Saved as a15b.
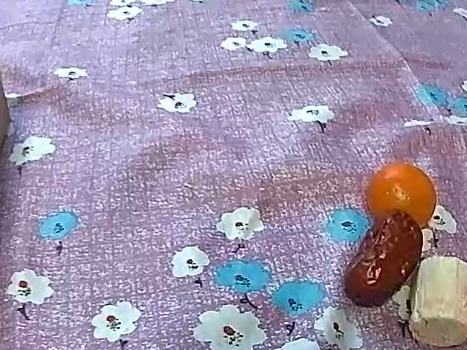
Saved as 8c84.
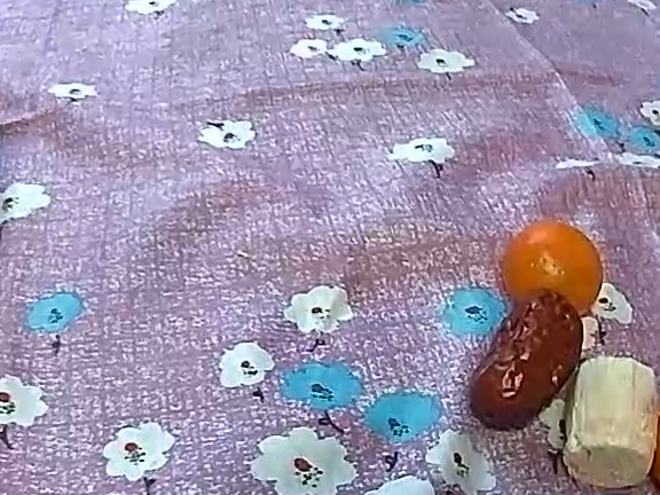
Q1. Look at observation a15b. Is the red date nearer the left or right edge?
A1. right

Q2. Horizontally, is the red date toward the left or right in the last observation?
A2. right

